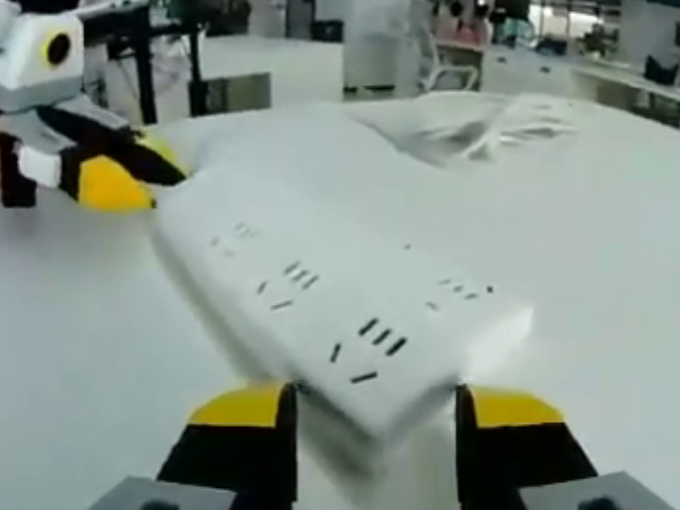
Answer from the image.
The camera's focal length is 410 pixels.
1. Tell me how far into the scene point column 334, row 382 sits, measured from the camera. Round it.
The picture puts point column 334, row 382 at a depth of 12 centimetres.
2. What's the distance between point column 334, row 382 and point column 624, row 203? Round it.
A string stretched from point column 334, row 382 to point column 624, row 203 would measure 31 centimetres.
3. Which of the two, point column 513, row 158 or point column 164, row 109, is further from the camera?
Of point column 513, row 158 and point column 164, row 109, the one sitting further away is point column 164, row 109.
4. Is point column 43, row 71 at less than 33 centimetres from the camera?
yes
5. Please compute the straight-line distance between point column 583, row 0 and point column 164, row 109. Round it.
distance from point column 583, row 0 to point column 164, row 109 is roughly 445 centimetres
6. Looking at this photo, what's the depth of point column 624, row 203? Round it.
The picture puts point column 624, row 203 at a depth of 30 centimetres.
